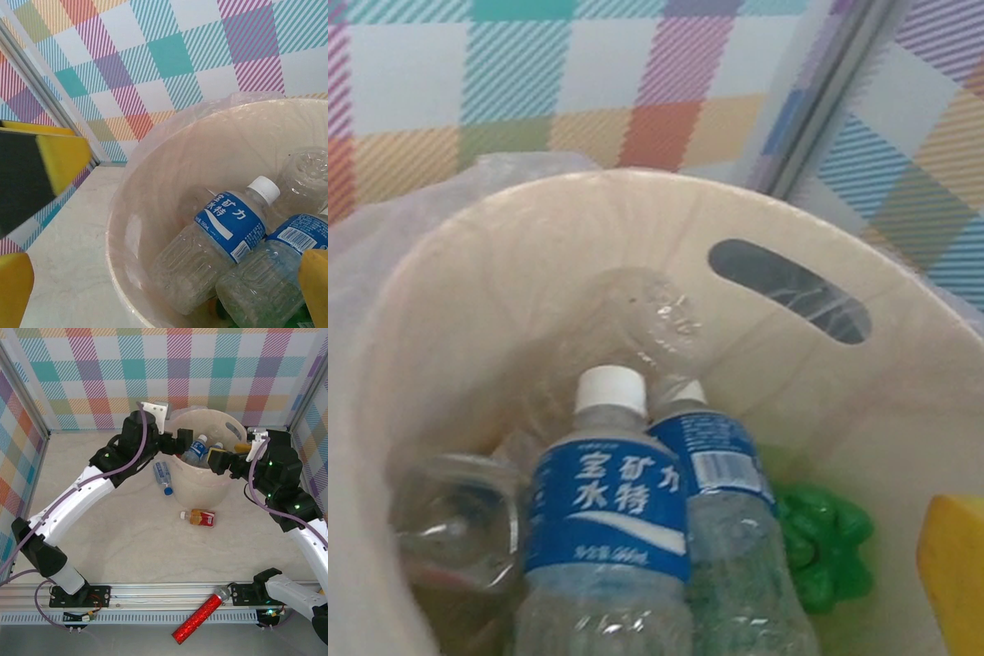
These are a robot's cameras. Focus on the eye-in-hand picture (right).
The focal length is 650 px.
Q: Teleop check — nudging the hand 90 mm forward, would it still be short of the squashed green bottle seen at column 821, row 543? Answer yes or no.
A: Yes
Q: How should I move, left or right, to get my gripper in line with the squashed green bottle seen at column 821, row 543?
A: Right
